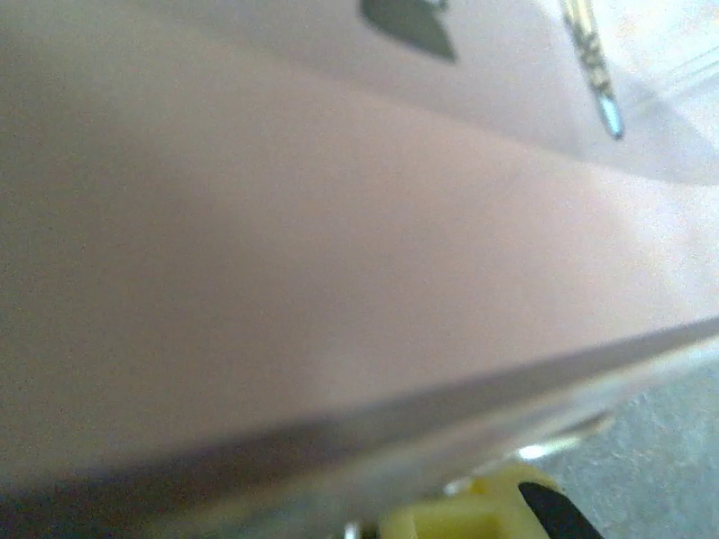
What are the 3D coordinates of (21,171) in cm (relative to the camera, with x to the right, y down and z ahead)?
(-6.2, -1.9, 8.2)

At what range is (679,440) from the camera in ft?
0.76

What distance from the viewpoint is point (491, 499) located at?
0.06 meters

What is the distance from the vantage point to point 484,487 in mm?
62

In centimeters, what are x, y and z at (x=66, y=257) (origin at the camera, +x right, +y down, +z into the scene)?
(-5.4, -0.2, 8.3)

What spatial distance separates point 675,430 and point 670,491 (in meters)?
0.04

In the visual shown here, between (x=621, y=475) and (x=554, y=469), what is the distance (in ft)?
0.17

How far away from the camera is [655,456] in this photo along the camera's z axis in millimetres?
210

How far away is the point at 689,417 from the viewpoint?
0.25 metres

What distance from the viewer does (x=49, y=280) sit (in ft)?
0.27

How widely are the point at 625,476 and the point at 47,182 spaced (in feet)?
0.75

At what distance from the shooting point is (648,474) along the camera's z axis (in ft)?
0.66

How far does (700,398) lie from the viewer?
0.873 ft
